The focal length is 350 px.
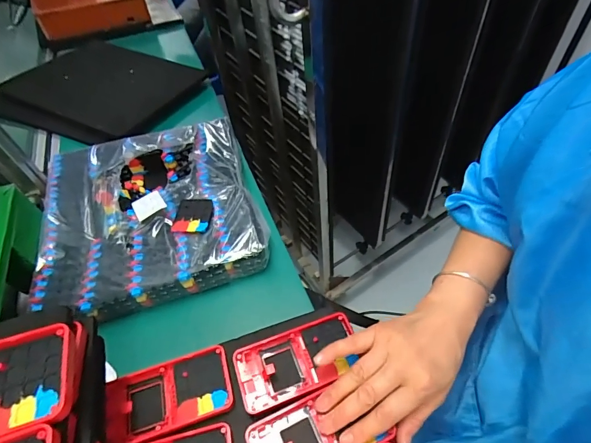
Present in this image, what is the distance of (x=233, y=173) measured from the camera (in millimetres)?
534

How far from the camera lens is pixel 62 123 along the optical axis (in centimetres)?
70.1

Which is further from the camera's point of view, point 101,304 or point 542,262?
point 101,304

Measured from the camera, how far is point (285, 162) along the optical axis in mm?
954

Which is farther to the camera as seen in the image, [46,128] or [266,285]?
[46,128]

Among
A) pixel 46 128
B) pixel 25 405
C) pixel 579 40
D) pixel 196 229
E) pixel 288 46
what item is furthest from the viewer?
pixel 579 40

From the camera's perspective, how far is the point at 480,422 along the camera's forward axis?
1.206ft

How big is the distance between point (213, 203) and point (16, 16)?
2.931 ft

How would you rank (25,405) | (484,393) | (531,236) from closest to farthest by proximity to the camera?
(25,405)
(531,236)
(484,393)

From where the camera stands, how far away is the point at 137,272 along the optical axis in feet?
1.429

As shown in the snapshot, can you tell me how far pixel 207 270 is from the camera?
1.419 feet

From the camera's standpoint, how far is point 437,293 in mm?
371

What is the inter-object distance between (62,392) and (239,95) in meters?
0.909

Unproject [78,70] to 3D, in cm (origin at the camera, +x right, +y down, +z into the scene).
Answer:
(-48.3, -33.6, 82.0)

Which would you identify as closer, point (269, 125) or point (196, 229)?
point (196, 229)

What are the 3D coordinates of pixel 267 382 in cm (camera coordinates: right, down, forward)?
(-2.6, 15.7, 34.8)

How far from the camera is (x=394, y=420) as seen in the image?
0.299 m

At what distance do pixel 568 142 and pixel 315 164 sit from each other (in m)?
0.591

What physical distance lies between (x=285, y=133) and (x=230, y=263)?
1.595 feet

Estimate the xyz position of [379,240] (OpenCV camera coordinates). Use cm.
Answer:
(27.9, 6.2, 116.6)

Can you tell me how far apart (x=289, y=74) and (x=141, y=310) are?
49.9 cm

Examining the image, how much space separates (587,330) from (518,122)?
0.188 meters

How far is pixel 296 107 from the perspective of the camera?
72.7 cm
